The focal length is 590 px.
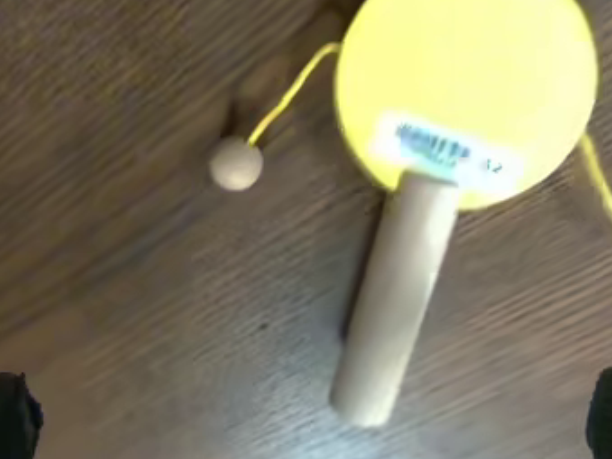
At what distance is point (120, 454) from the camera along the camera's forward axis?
176 millimetres

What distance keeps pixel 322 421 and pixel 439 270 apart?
0.190 feet

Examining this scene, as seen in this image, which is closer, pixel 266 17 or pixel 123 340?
pixel 266 17

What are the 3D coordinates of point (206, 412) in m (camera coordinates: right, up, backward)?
(-0.027, -0.050, -0.165)

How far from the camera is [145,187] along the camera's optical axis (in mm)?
144

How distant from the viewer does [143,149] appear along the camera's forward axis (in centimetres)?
14.1

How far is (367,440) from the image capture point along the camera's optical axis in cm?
15.9

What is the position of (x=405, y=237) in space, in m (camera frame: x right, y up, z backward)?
(0.021, -0.002, -0.123)

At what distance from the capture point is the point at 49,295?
0.527ft

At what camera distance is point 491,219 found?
131mm

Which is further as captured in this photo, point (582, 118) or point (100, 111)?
point (100, 111)

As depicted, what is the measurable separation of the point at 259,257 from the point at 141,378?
0.052m

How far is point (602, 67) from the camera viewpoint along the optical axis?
0.116 meters

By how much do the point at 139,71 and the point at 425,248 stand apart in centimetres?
7.6

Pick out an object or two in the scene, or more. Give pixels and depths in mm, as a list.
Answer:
- yellow rattle drum (468, 69): 110 mm

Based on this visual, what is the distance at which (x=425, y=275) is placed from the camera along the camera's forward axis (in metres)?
0.125

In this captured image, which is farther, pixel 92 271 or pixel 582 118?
pixel 92 271

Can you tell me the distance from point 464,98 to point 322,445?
101 millimetres
